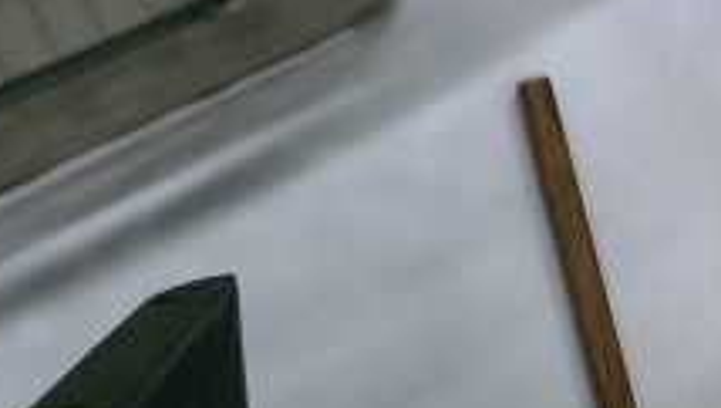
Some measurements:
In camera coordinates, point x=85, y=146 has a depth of fifteen centimetres.
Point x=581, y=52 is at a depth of sixteen centimetres.
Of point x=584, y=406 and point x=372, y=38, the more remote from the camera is point x=372, y=38.
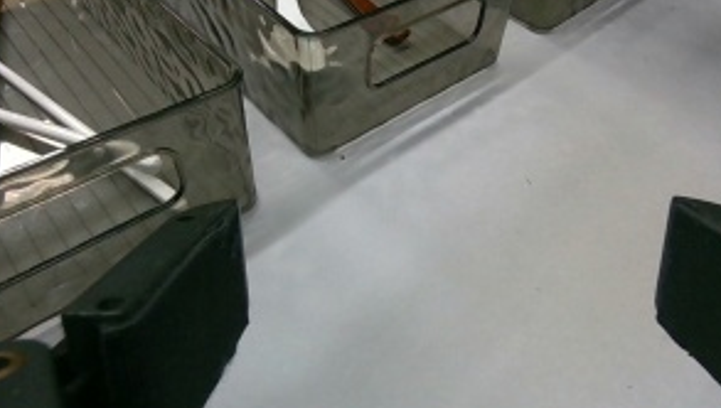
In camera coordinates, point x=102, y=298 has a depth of seven centimetres.
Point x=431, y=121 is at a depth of thirty centimetres.
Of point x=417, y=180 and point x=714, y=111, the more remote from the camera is point x=714, y=111.
